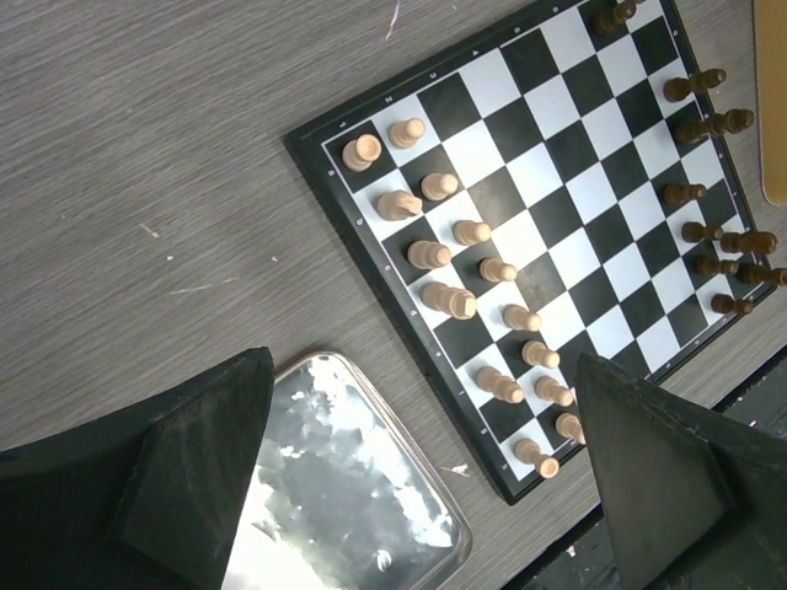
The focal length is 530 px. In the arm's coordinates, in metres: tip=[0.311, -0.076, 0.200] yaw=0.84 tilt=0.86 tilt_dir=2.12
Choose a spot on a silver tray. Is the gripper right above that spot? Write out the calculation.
Silver tray: at (353, 525)
Going straight down, the gripper lands at: (327, 307)
Error right in the picture ≈ 0.016 m
Error up in the picture ≈ -0.142 m
Picture right, in the arm's axes = (cos(yaw), sin(yaw)) = (cos(0.84), sin(0.84)) = (0.667, 0.745)
Picture up, in the arm's axes = (-sin(yaw), cos(yaw)) = (-0.745, 0.667)
Move = error right × picture right + error up × picture up = 0.016 × (0.667, 0.745) + (-0.142) × (-0.745, 0.667) = (0.116, -0.083) m
Goal = tip + move = (0.311, -0.076) + (0.116, -0.083) = (0.427, -0.159) m
Distance to move = √(0.116² + (-0.083)²) = 0.143 m
Lined up (within 0.02 m)? 0.143 ≥ 0.02, so no
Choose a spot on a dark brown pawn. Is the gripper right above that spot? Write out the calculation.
Dark brown pawn: at (723, 304)
Going straight down, the gripper lands at: (327, 307)
Error right in the picture ≈ 0.296 m
Error up in the picture ≈ -0.003 m
Picture right, in the arm's axes = (cos(yaw), sin(yaw)) = (cos(0.84), sin(0.84)) = (0.667, 0.745)
Picture up, in the arm's axes = (-sin(yaw), cos(yaw)) = (-0.745, 0.667)
Move = error right × picture right + error up × picture up = 0.296 × (0.667, 0.745) + (-0.003) × (-0.745, 0.667) = (0.200, 0.219) m
Goal = tip + move = (0.311, -0.076) + (0.200, 0.219) = (0.511, 0.143) m
Distance to move = √(0.200² + 0.219²) = 0.297 m
Lined up (within 0.02 m)? 0.297 ≥ 0.02, so no
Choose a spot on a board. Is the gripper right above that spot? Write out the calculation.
Board: at (537, 103)
Going straight down, the gripper lands at: (327, 307)
Error right in the picture ≈ 0.132 m
Error up in the picture ≈ 0.129 m
Picture right, in the arm's axes = (cos(yaw), sin(yaw)) = (cos(0.84), sin(0.84)) = (0.667, 0.745)
Picture up, in the arm's axes = (-sin(yaw), cos(yaw)) = (-0.745, 0.667)
Move = error right × picture right + error up × picture up = 0.132 × (0.667, 0.745) + 0.129 × (-0.745, 0.667) = (-0.008, 0.184) m
Goal = tip + move = (0.311, -0.076) + (-0.008, 0.184) = (0.303, 0.108) m
Distance to move = √((-0.008)² + 0.184²) = 0.184 m
Lined up (within 0.02 m)? 0.184 ≥ 0.02, so no
